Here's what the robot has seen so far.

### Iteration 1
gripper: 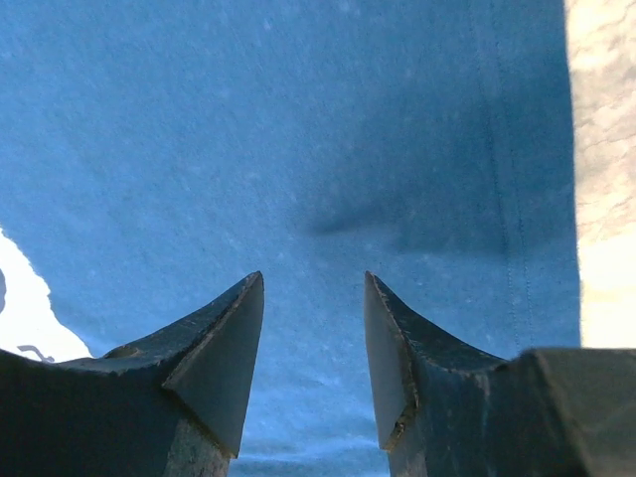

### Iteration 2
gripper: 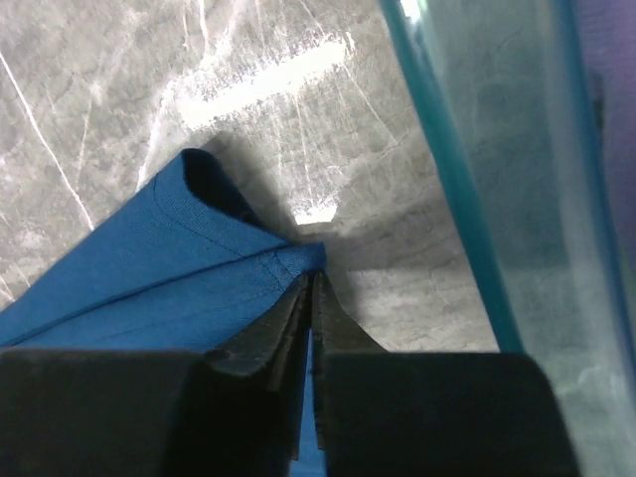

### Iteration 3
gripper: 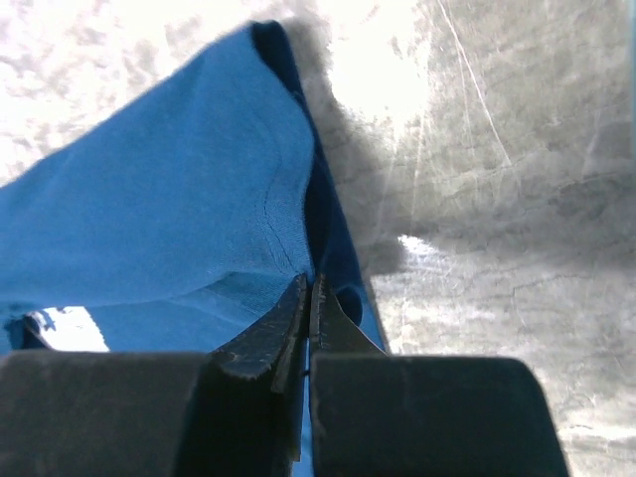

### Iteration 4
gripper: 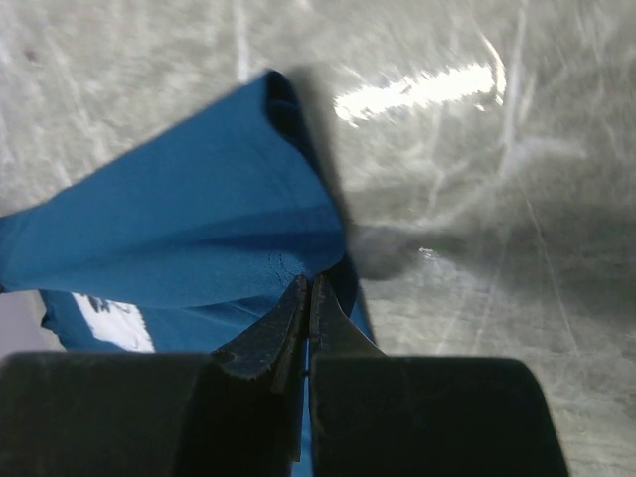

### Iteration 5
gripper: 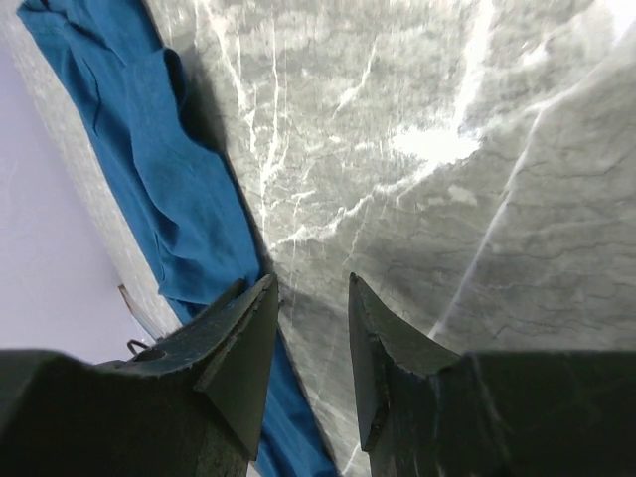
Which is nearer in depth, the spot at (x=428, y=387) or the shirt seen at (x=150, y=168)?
The spot at (x=428, y=387) is closer to the camera.
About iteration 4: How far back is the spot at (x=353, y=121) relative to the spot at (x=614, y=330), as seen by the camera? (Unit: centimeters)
I'd say 2.9 centimeters.
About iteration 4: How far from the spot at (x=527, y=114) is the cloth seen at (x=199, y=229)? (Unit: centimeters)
My estimate is 17.8 centimeters.
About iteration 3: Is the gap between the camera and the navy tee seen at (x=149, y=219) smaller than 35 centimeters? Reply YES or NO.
YES
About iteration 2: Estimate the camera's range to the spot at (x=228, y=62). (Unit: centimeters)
It's about 12.8 centimeters away.
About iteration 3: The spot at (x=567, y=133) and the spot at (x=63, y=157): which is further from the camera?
The spot at (x=63, y=157) is more distant.
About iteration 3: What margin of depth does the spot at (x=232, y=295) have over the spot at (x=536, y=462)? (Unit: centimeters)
19.3 centimeters behind.
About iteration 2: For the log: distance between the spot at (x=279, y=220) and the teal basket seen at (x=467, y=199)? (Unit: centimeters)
roughly 7.0 centimeters
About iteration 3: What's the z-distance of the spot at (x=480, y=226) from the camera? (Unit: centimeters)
It's 14.8 centimeters away.
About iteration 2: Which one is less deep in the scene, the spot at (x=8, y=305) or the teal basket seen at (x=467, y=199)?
Pretty sure it's the teal basket seen at (x=467, y=199).
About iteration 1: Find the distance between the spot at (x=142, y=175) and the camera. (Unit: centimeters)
Around 17.4 centimeters.
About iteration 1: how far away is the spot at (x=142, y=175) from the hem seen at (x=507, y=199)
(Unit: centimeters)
approx 15.4 centimeters
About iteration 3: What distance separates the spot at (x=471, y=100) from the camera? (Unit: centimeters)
The spot at (x=471, y=100) sits about 13.1 centimeters away.
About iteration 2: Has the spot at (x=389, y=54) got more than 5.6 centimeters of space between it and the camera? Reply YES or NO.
YES
